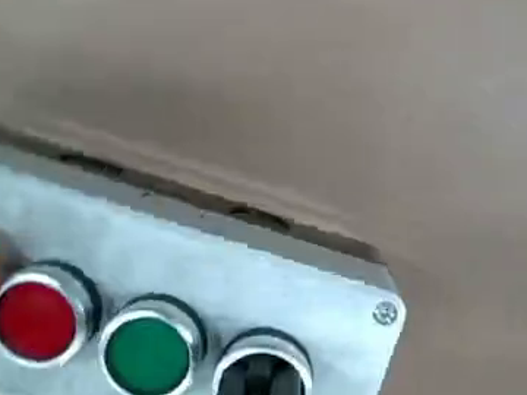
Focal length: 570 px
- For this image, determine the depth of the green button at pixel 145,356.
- About 15.7 centimetres.
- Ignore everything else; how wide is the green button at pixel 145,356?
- About 2.3 centimetres.
